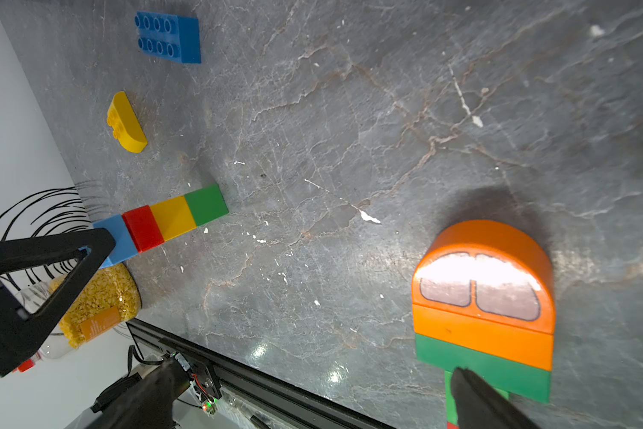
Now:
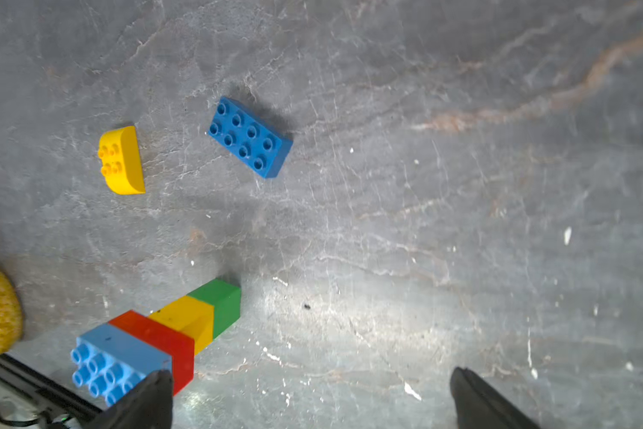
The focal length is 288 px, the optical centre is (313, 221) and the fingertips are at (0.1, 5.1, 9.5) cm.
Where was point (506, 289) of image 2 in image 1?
[407, 30]
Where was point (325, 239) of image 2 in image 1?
[249, 97]
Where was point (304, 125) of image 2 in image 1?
out of view
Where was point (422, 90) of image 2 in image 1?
out of view
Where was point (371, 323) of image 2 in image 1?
[311, 161]
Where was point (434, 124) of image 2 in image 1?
out of view
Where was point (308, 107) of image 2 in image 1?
out of view
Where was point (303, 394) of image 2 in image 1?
[292, 266]
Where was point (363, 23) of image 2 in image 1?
out of view
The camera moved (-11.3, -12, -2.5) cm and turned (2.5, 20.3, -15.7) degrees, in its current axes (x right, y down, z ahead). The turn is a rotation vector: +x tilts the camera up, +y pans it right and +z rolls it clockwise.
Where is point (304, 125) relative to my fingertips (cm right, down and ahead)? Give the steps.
Same point in image 1: out of view, so can't triangulate
Depth ≈ 22.7 cm
Right of the camera ≈ -0.7 cm
Down from the camera ≈ -7.0 cm
Offset = (right, down, depth) - fingertips = (-0.7, -7.0, 22.7) - (0.1, 5.1, 9.5) = (-0.8, -12.1, 13.2) cm
Between the fingers? no
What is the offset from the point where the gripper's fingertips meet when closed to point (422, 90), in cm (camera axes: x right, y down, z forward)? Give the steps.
Same point in image 1: out of view, so can't triangulate
Depth ≈ 19.1 cm
Right of the camera ≈ 7.3 cm
Down from the camera ≈ -8.1 cm
Offset = (right, down, depth) - fingertips = (7.3, -8.1, 19.1) - (0.1, 5.1, 9.5) = (7.2, -13.2, 9.6) cm
Between the fingers? no
